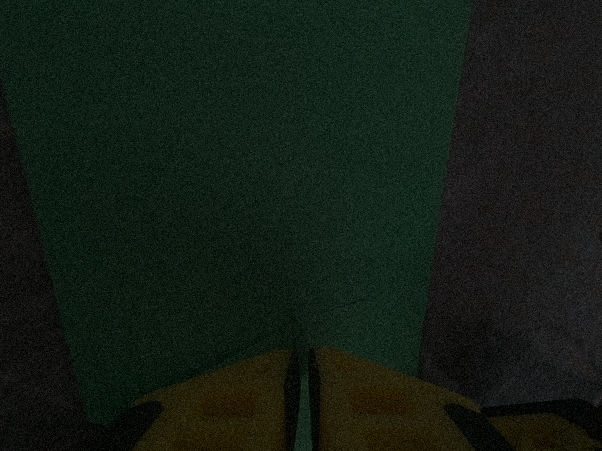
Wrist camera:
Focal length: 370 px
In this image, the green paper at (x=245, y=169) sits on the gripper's left.
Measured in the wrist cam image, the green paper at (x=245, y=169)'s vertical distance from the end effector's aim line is 50 millimeters up.
